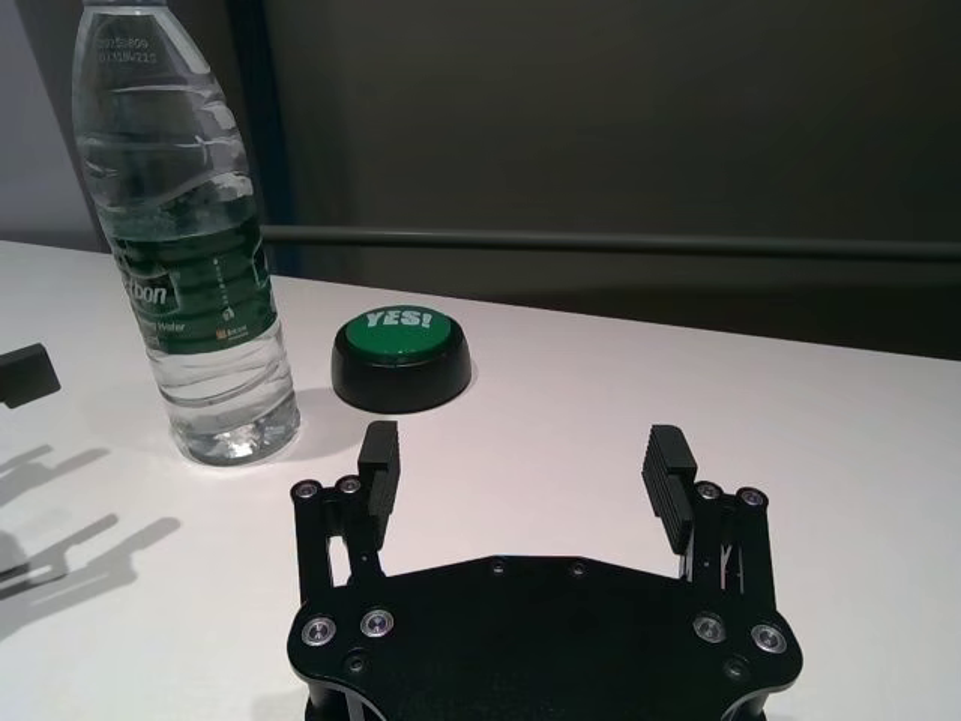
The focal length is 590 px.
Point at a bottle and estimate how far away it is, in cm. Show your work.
Pixel: (155, 128)
Edges: (112, 244), (256, 208)
Apparent span = √((256 − 112)² + (244 − 208)²) = 148 px
Physical span ≈ 5.8 cm
Distance = focal length × physical span ÷ apparent span = 590 × 5.8 ÷ 148 = 23.1 cm
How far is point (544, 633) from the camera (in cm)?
9.9
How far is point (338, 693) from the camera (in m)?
0.10
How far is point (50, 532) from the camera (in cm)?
26.2
